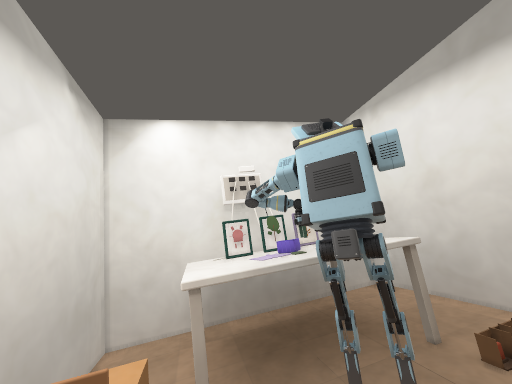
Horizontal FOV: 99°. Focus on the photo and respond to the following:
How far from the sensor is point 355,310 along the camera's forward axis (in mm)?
2323

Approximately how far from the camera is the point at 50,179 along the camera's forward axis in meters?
1.53

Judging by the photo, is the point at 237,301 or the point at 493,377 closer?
the point at 493,377

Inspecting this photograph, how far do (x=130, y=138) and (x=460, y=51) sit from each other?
356.4cm

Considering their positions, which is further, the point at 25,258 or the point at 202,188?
the point at 202,188

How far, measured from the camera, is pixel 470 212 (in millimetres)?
2056

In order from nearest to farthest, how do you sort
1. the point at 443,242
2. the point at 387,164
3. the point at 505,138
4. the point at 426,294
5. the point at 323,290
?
the point at 387,164, the point at 426,294, the point at 505,138, the point at 443,242, the point at 323,290

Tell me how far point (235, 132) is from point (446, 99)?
2.37 meters

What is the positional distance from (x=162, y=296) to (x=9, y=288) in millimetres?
1447

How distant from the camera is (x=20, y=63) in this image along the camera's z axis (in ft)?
4.39

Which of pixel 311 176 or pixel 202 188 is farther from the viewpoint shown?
pixel 202 188

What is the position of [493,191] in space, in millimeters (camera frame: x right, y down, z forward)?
(2060, -4, 1888)

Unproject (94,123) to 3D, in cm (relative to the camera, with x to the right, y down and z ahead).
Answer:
(-175.7, -74.5, 236.9)

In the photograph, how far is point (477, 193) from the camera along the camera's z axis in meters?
2.00

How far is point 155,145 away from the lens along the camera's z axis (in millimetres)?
2732

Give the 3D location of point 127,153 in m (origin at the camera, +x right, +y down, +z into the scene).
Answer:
(-1.547, -0.464, 2.622)

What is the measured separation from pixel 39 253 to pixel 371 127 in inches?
144.38

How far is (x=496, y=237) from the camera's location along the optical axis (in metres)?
1.89

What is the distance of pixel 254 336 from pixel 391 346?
4.701ft

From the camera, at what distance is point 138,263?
2401 mm

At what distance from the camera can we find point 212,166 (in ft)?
9.42

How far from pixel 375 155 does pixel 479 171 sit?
1750mm

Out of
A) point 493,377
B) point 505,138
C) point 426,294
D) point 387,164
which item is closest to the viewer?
point 387,164
